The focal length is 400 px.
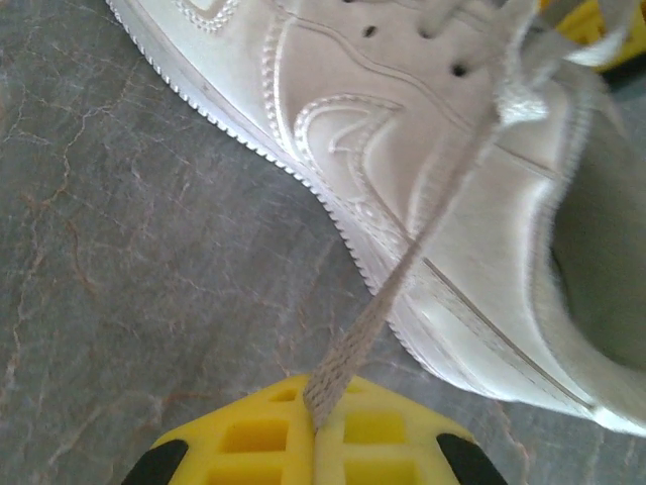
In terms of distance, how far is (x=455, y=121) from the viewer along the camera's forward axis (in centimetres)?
9.2

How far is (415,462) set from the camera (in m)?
0.058

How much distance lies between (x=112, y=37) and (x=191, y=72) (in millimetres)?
50

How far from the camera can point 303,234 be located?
18.0cm

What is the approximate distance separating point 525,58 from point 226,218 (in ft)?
0.404

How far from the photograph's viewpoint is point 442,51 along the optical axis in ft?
0.305

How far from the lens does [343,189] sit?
0.414ft

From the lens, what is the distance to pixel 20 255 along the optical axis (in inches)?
5.76

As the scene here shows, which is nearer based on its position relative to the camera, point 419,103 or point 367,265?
point 419,103

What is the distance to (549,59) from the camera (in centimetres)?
8.4

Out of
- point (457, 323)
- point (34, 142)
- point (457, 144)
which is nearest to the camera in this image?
point (457, 144)

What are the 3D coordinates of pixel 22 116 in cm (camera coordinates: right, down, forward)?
(-11.3, -4.8, 15.0)

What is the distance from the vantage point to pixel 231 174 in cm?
17.2

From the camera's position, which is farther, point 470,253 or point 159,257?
point 159,257

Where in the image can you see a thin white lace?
(350,349)

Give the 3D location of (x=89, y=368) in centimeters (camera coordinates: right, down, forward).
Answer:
(-8.7, 4.8, 15.0)

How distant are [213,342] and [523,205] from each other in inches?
5.01

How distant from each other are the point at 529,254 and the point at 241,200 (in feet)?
0.383
